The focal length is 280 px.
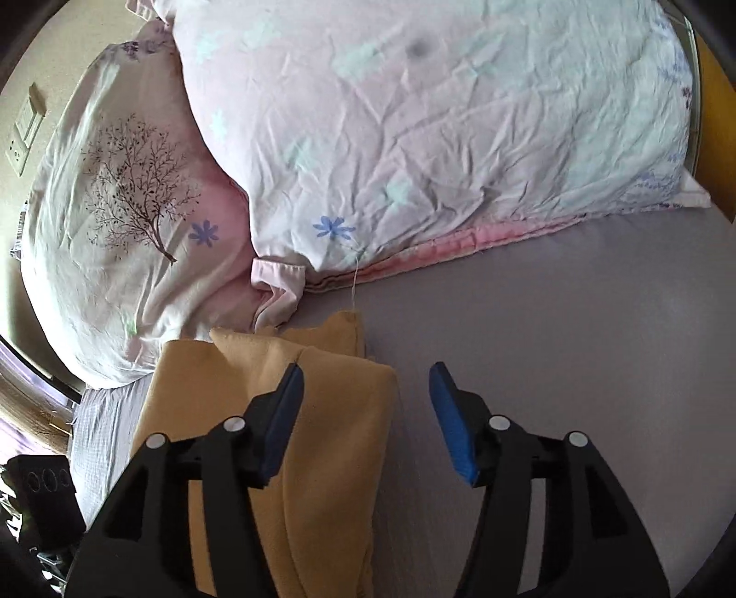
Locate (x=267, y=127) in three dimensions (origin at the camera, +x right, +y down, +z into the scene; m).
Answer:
(-0.054, -0.094, 0.128)

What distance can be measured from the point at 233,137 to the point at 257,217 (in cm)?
5.9

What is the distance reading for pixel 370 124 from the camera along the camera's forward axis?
0.122m

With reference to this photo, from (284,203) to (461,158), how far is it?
0.358 ft

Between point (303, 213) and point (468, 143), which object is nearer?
point (468, 143)

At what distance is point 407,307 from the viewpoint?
8.18 inches

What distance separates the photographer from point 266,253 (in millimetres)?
214

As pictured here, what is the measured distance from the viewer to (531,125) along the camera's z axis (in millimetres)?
111

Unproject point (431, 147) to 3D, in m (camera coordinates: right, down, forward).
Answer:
(0.033, -0.079, 0.129)

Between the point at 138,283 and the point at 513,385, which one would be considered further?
the point at 138,283

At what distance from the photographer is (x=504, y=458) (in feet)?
0.203

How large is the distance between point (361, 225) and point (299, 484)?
15.0cm

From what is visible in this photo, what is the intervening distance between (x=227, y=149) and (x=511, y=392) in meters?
0.230

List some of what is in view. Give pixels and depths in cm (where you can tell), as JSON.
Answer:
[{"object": "garment", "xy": [322, 437], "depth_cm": 12.0}, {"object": "wall socket", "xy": [17, 140]}, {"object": "bare sheet", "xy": [575, 345], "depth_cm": 13.8}]

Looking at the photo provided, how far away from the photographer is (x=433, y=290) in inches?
8.19

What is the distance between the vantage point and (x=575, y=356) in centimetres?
13.5

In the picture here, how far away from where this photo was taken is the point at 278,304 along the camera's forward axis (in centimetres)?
23.2

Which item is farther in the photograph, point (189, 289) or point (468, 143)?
point (189, 289)
